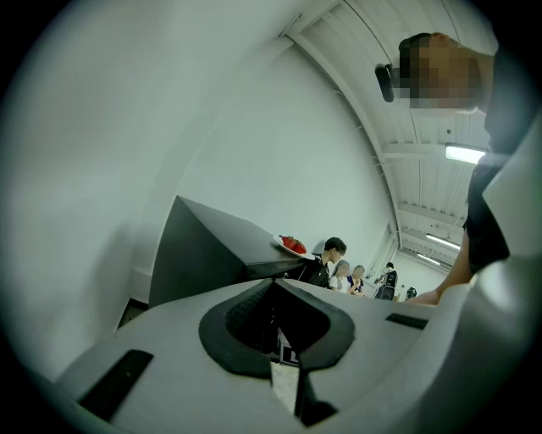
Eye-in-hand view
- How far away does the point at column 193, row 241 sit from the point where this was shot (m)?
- approx. 0.226 m
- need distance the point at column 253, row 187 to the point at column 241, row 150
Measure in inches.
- approx. 11.0 in
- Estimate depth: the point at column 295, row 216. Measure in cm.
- approx. 118.3 cm
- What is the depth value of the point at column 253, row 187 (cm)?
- approx. 92.9 cm
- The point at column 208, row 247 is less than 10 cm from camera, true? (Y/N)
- N
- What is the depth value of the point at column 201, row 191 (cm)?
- approx. 76.6 cm
